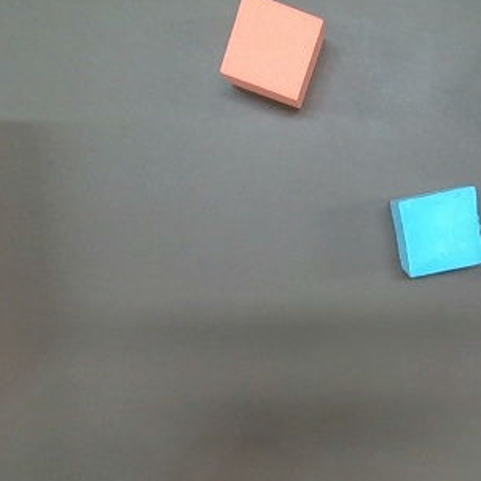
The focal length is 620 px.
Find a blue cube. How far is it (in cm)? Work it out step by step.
Pixel: (438, 231)
Edge pixels: (397, 240), (479, 224)
Size in pixels = √((479 - 397)² + (240 - 224)²) = 84 px
Real size ≈ 6.5 cm
Depth = focal length · real size / size in pixels = 620 · 6.5 / 84 = 48.0 cm
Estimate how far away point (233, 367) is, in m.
0.556
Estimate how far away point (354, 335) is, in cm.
55.2
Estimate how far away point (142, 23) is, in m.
0.494
